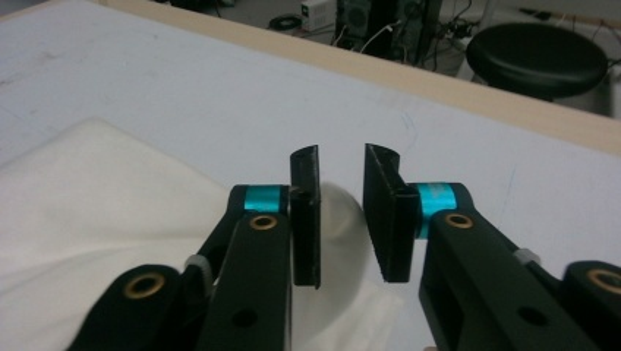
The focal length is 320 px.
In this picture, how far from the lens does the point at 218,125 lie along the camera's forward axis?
265 mm

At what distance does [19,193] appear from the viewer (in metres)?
0.227

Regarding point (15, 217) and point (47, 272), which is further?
point (15, 217)

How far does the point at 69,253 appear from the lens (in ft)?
0.623

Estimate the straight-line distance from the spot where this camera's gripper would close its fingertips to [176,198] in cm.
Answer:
14.3

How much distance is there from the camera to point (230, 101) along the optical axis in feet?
0.947

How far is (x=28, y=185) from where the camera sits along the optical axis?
0.232 m

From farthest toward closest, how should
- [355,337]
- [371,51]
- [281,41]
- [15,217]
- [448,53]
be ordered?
[448,53], [371,51], [281,41], [15,217], [355,337]

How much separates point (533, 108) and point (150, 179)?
13.23 inches

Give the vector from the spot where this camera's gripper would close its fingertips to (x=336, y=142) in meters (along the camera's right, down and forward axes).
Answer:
(0.011, -0.032, 0.135)

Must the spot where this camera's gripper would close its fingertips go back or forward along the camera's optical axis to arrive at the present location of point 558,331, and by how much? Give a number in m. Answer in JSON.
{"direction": "back", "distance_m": 0.068}

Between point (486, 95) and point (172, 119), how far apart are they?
0.975 feet

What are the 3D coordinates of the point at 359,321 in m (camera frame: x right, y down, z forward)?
(0.025, 0.074, 0.160)

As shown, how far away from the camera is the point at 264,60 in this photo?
33.8 cm

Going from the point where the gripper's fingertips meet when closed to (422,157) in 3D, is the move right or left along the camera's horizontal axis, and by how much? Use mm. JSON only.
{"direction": "right", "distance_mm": 74}

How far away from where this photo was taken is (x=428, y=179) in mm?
220

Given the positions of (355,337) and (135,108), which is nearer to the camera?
(355,337)

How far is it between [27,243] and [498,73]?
35.99 inches

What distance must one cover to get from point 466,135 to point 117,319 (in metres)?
0.256

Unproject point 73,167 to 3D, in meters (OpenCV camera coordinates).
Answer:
(-0.181, -0.006, 0.242)

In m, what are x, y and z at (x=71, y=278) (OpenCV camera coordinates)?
(-0.136, 0.059, 0.179)

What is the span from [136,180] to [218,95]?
111 mm

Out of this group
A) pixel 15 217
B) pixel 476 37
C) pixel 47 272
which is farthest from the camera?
pixel 476 37

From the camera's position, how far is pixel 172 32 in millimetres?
402

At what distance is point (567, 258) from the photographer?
177mm

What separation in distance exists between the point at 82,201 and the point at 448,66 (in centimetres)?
169.4

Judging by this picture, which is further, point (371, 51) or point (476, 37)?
point (371, 51)
